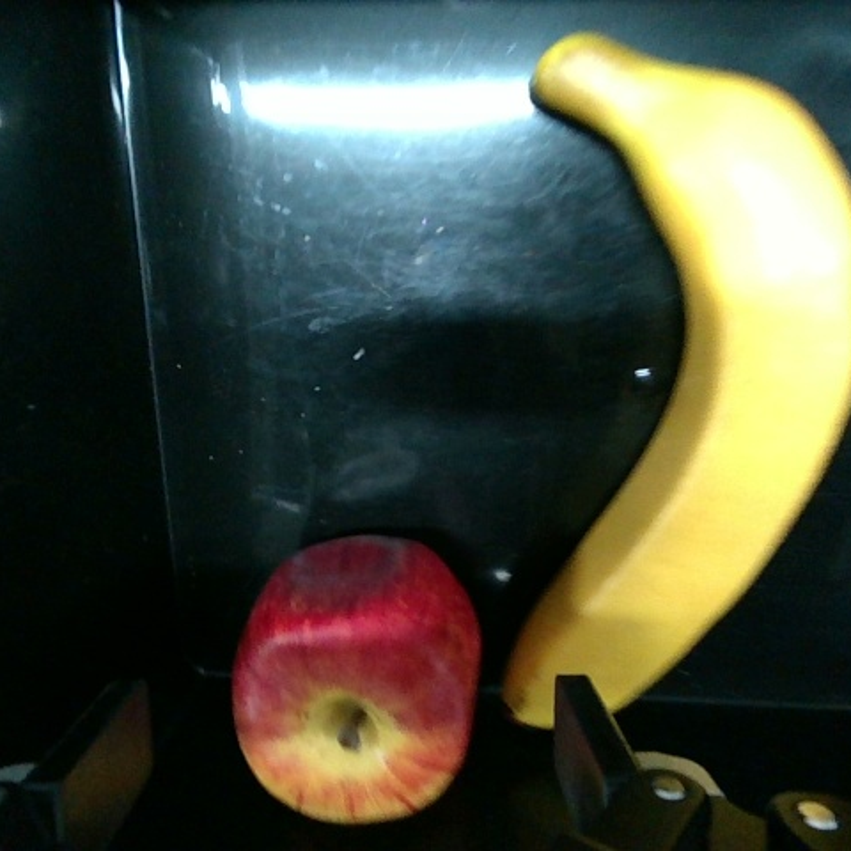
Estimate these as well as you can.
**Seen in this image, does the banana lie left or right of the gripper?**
right

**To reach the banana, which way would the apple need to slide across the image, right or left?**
right

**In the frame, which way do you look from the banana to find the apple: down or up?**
down

